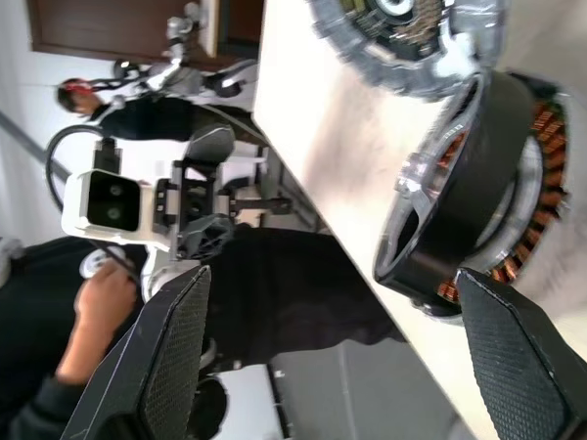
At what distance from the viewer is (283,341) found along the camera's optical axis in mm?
815

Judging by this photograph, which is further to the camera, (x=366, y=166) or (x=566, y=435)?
(x=366, y=166)

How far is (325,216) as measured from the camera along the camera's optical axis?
1.325ft

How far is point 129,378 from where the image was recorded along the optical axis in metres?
0.06

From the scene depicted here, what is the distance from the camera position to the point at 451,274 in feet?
0.37

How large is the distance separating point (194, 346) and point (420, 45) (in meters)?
0.15

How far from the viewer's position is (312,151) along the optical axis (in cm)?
43.5

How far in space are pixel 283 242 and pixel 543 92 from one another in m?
0.76

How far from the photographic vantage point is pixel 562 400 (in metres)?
0.06

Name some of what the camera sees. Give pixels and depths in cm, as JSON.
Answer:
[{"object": "housing", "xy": [489, 188], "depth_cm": 10.4}]

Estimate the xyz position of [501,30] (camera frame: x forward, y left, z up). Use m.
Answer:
(0.130, -0.070, 0.064)

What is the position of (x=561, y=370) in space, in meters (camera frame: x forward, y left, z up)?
(0.066, -0.046, -0.026)

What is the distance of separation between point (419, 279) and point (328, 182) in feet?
0.93

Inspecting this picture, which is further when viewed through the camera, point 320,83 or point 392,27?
point 320,83

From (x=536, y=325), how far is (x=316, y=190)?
1.174 feet

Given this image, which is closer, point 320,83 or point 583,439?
point 583,439

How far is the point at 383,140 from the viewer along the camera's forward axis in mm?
299

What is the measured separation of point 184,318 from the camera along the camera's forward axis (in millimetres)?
80
